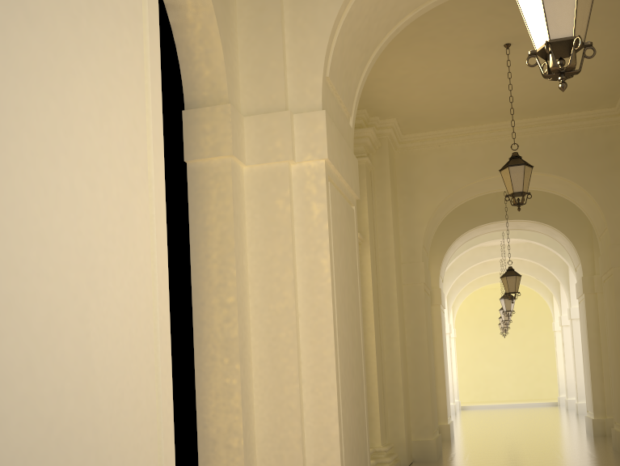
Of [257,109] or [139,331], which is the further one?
[257,109]

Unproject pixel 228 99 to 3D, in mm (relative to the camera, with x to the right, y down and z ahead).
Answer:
(-675, -1093, 6112)

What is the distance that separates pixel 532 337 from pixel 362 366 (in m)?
34.1

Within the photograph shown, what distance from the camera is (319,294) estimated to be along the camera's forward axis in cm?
600

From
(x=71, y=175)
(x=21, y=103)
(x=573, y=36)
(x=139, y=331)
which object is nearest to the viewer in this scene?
(x=21, y=103)

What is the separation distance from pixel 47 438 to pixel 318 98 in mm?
4711

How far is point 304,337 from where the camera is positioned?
235 inches

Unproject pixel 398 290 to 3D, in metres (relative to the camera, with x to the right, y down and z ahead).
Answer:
(1.70, 1.10, 13.61)

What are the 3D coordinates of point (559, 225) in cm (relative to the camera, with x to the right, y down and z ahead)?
(639, -19, 1817)

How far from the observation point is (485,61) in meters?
11.6

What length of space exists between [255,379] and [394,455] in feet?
24.0

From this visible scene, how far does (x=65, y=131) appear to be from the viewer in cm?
239

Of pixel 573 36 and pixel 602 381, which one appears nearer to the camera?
pixel 573 36

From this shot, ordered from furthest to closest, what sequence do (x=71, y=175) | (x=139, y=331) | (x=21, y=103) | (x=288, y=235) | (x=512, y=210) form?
(x=512, y=210)
(x=288, y=235)
(x=139, y=331)
(x=71, y=175)
(x=21, y=103)

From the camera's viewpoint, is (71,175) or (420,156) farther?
(420,156)

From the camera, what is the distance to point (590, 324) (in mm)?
17498

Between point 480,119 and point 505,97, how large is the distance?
105cm

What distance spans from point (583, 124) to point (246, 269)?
1013cm

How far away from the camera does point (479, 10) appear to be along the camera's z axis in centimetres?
1011

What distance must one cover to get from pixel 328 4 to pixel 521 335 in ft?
116

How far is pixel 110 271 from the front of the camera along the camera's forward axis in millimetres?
2538

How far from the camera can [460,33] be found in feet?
35.1

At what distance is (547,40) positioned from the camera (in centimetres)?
425
